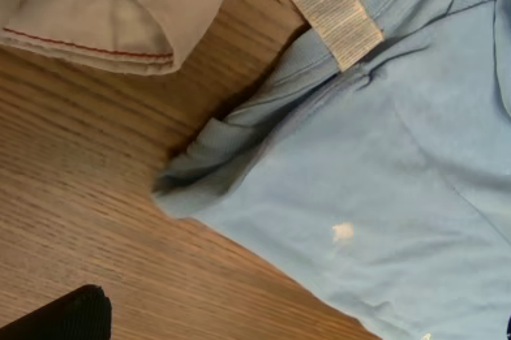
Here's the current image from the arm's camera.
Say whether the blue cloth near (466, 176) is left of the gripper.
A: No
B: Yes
A: No
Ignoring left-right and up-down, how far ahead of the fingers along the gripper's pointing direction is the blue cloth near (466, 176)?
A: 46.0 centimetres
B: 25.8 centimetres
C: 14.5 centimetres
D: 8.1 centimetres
C: 14.5 centimetres
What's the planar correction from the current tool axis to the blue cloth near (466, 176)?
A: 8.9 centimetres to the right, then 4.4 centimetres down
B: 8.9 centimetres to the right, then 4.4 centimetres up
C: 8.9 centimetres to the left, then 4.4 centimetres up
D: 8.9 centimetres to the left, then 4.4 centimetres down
A: 8.9 centimetres to the right, then 4.4 centimetres down
